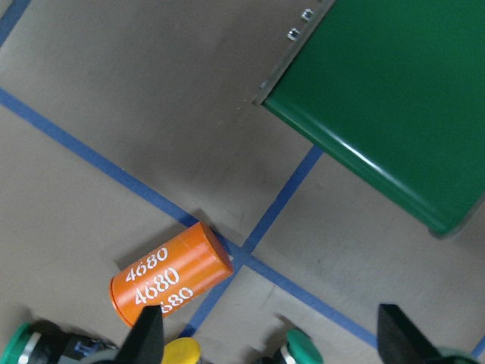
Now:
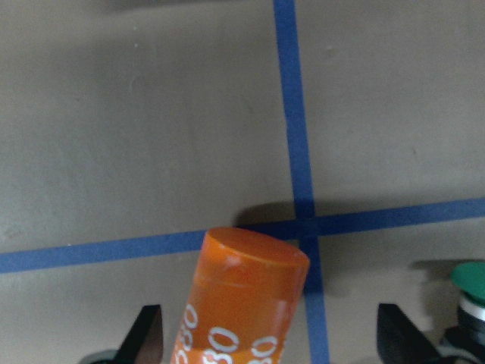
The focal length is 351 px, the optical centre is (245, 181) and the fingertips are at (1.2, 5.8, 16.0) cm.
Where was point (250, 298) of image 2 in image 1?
[197, 266]
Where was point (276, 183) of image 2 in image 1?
[245, 223]
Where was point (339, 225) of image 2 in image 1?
[257, 267]
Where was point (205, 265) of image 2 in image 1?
[187, 236]
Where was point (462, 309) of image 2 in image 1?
[280, 350]
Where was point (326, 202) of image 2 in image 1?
[260, 251]
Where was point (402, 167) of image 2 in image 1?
[307, 264]
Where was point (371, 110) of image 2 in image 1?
[315, 227]
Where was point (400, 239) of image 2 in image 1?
[279, 296]
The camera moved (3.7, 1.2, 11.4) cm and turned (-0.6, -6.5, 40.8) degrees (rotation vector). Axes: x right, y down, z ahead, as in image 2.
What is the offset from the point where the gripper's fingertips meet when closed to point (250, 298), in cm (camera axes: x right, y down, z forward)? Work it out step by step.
Match in image 1: (197, 266)
Lens distortion: small
With the camera's turn undone = (197, 266) rotated by (0.6, 6.5, -40.8) degrees = (300, 260)
Disparity in x = 300 − 250 = 50 px
Pixels from centre = 300 − 245 = 55 px
Depth = (focal length × move right − pixels from centre × move ahead) ÷ disparity = (351 × 3.7 − 55 × 11.4) ÷ 50 = (1298.7 − 627) ÷ 50 = 671.7 ÷ 50 = 13.4 cm
Right of the camera = (x − centre x) × depth ÷ focal length = (250 − 245) × 13.4 ÷ 351 = 0.2 cm
Down from the camera = (y − centre y) × depth ÷ focal length = (298 − 181) × 13.4 ÷ 351 = 4.5 cm
From the fingertips = (right, down, depth) − fingertips = (0.2, 4.5, 13.4) − (1.2, 5.8, 16.0) = (-1.0, -1.3, -2.6) cm
If I closed now, would that point be between the fingertips? maybe
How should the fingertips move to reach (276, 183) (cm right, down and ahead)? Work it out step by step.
Match in image 1: (245, 223)
Lens distortion: small
With the camera's turn undone = (245, 223) rotated by (0.6, 6.5, -40.8) degrees = (308, 196)
Disparity in x = 308 − 276 = 32 px
Pixels from centre = 308 − 245 = 63 px
Depth = (focal length × move right − pixels from centre × move ahead) ÷ disparity = (351 × 3.7 − 63 × 11.4) ÷ 32 = (1298.7 − 718.2) ÷ 32 = 580.5 ÷ 32 = 18.1 cm
Right of the camera = (x − centre x) × depth ÷ focal length = (276 − 245) × 18.1 ÷ 351 = 1.6 cm
Down from the camera = (y − centre y) × depth ÷ focal length = (183 − 181) × 18.1 ÷ 351 = 0.1 cm
From the fingertips = (right, down, depth) − fingertips = (1.6, 0.1, 18.1) − (1.2, 5.8, 16.0) = (0.4, -5.7, 2.1) cm
If I closed now, would that point be between the fingertips? no
